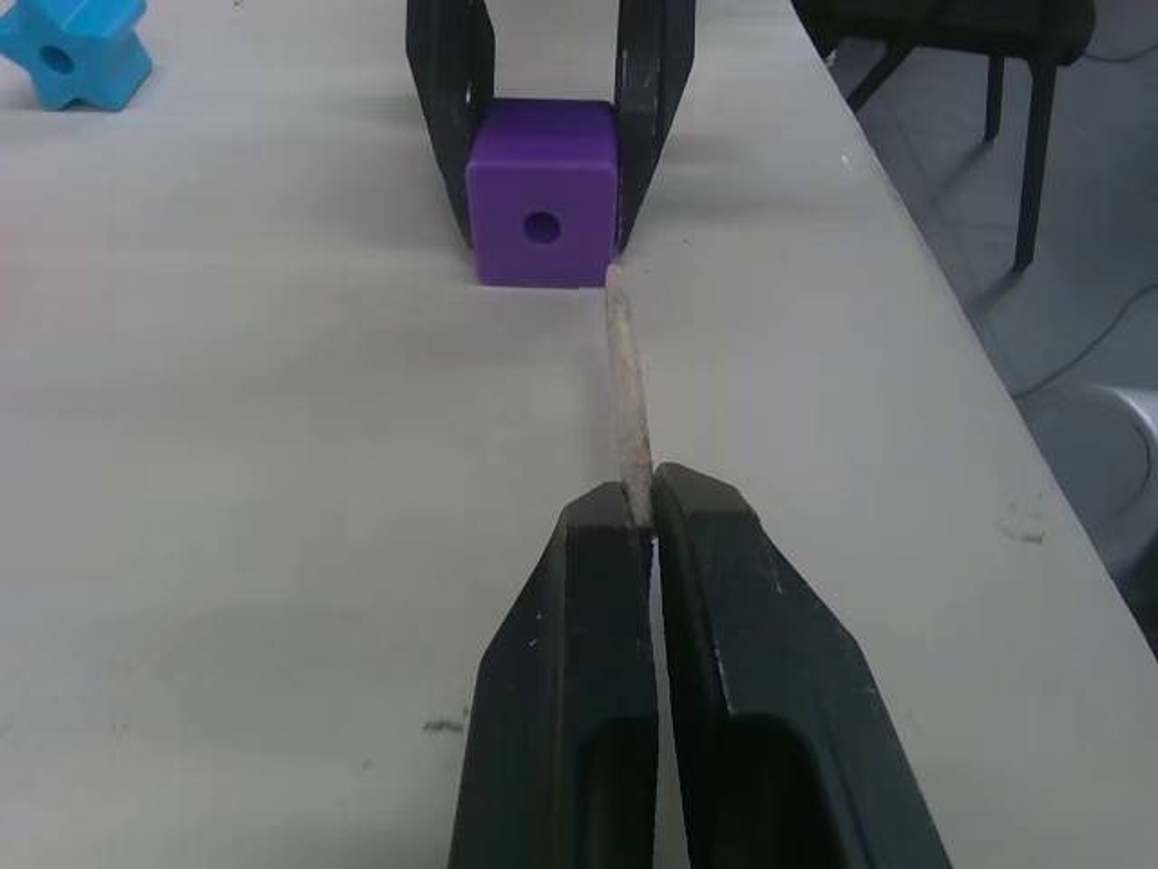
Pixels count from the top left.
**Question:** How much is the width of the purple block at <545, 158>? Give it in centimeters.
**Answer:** 2.9 cm

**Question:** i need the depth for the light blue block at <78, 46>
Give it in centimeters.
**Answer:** 18.8 cm

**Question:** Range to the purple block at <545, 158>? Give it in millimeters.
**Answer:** 139 mm

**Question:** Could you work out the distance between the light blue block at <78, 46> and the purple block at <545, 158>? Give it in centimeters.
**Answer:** 14.5 cm

